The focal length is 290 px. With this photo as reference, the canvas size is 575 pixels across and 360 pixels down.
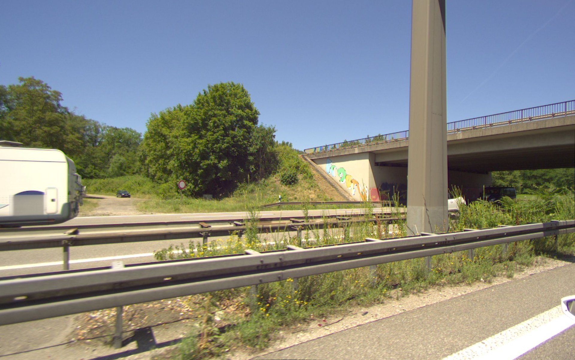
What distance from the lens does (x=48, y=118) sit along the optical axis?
141 feet

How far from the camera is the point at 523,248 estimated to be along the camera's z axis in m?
6.43

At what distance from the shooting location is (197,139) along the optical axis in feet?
116

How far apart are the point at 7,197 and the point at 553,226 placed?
49.1 feet

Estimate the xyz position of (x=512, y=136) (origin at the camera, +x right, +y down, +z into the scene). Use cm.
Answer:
(1789, -351, 2369)

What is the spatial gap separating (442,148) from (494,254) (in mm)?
2423

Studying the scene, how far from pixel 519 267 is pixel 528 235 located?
1293 mm

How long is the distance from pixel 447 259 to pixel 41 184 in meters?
11.5

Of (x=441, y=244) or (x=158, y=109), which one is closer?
(x=441, y=244)

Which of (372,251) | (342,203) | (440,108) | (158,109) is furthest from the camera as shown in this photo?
(158,109)

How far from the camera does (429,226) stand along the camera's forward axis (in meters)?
6.41

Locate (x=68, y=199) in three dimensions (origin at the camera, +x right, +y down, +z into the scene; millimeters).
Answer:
(-7218, 535, 9631)

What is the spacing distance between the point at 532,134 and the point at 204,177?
3209cm

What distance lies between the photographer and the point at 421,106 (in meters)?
6.48

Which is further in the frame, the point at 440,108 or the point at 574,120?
the point at 574,120

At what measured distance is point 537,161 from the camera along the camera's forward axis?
124 feet

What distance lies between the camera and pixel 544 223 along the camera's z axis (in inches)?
264

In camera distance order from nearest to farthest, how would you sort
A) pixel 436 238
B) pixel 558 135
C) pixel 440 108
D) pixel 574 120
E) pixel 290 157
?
1. pixel 436 238
2. pixel 440 108
3. pixel 574 120
4. pixel 558 135
5. pixel 290 157

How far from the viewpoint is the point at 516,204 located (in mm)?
10181

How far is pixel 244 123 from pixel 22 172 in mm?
29252

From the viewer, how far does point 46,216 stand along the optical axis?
937 centimetres

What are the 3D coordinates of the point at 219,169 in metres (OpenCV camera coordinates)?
(-8.58, -1.55, 35.78)

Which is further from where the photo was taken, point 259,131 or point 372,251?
point 259,131
